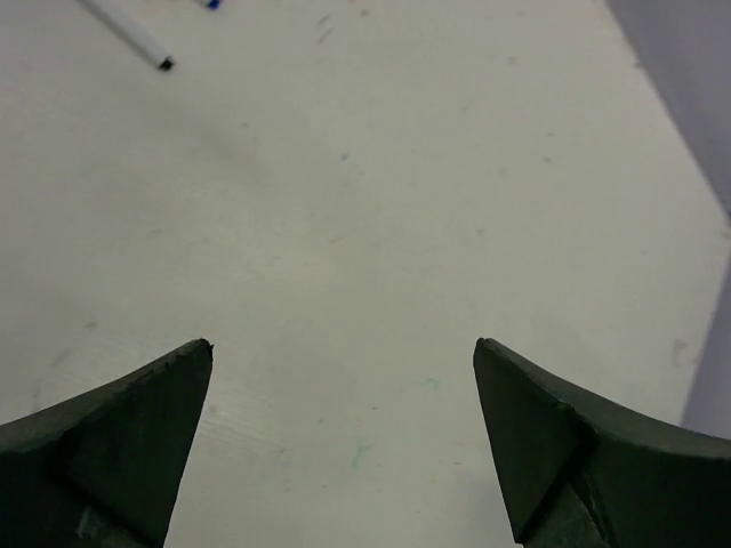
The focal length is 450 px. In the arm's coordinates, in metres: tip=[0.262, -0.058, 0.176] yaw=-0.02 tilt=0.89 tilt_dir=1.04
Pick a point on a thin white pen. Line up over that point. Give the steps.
Thin white pen: pixel (129, 30)
Going straight down, the gripper lands at: (220, 292)
Offset right in the image ≈ -0.049 m
Offset up in the image ≈ 0.154 m
Image right, in the arm's axes = (cos(yaw), sin(yaw)) = (cos(-0.02), sin(-0.02)) = (1.000, -0.020)
Image up, in the arm's axes = (-sin(yaw), cos(yaw)) = (0.020, 1.000)
Move = offset right · image right + offset up · image up = -0.049 · (1.000, -0.020) + 0.154 · (0.020, 1.000) = (-0.046, 0.155) m
Goal = tip + move = (0.262, -0.058) + (-0.046, 0.155) = (0.216, 0.097) m
Length of the move = √((-0.046)² + 0.155²) = 0.162 m
Lined up already (within 0.02 m)? 0.162 ≥ 0.02, so no
